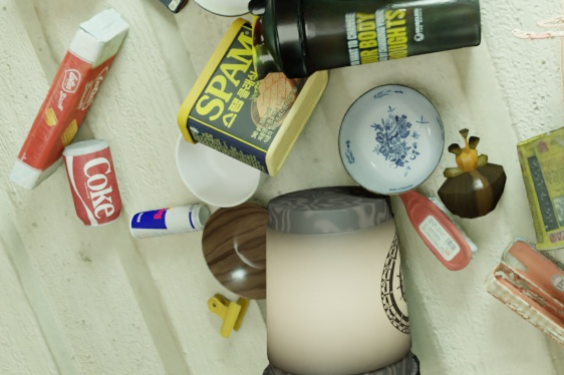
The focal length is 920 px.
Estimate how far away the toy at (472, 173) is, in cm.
94.7
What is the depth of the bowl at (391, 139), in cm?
96.2
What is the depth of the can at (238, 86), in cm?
96.0
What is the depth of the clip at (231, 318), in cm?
111.2
